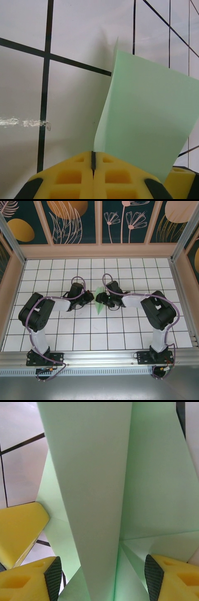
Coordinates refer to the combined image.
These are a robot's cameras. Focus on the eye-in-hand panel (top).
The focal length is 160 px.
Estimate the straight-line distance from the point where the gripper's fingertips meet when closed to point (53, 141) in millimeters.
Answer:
29

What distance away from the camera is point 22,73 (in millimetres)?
89

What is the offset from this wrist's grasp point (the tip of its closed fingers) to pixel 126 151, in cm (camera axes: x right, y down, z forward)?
(2.5, 0.6, 3.7)

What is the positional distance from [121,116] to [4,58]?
0.09 meters

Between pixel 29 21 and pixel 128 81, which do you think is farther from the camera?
pixel 128 81

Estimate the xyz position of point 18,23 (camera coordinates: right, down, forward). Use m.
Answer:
(-0.045, -0.042, 0.088)

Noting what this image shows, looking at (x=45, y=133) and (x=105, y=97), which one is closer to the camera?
(x=45, y=133)

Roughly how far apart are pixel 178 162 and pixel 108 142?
7.80 inches

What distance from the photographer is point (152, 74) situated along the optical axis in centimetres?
12.5

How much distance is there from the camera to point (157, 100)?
0.12 meters

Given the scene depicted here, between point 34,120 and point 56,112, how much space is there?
1.6cm

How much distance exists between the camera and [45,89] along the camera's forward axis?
0.325 feet

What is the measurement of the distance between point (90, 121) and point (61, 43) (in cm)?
6.0

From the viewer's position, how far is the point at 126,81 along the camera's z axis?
12.7 cm

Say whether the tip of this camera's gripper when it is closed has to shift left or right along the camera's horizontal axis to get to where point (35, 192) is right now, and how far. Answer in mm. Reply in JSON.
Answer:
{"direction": "left", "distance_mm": 19}

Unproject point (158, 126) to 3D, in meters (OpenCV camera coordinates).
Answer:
(0.044, 0.021, 0.124)

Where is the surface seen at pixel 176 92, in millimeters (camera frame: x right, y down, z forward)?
(56, -5, 122)

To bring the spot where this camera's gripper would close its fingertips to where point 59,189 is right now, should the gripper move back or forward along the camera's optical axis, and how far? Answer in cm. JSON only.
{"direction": "back", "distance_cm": 3.6}

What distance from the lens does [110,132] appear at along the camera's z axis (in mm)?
129

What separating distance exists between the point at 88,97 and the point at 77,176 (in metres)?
0.07

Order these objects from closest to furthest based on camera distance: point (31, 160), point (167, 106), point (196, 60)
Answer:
point (31, 160), point (167, 106), point (196, 60)

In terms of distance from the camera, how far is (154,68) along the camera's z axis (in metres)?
0.12

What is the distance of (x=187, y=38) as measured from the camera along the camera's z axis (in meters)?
0.32

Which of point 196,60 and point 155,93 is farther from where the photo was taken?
point 196,60

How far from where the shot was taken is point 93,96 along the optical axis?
5.13 inches

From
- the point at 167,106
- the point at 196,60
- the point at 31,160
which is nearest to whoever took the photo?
the point at 31,160

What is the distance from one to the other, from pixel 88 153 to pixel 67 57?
0.213ft
